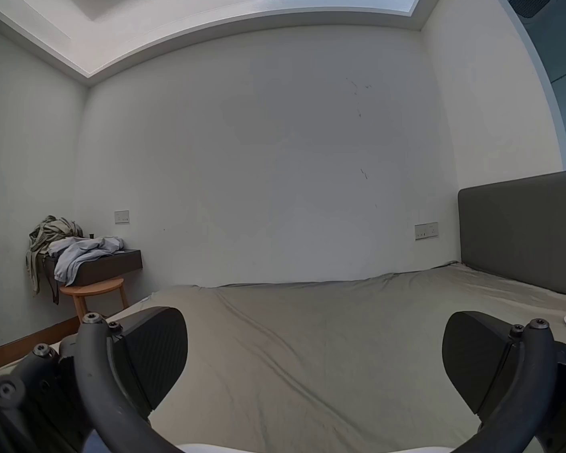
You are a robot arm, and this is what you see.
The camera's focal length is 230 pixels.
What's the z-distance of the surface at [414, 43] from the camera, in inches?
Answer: Around 45.7 in.
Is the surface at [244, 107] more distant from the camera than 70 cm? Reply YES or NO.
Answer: YES
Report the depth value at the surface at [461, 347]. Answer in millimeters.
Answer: The surface at [461, 347] sits about 65 mm away.
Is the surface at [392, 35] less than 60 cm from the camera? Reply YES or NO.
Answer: NO
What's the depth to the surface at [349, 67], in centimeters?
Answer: Close to 125.2 cm.
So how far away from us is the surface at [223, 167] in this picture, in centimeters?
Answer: Roughly 140.3 cm from the viewpoint.
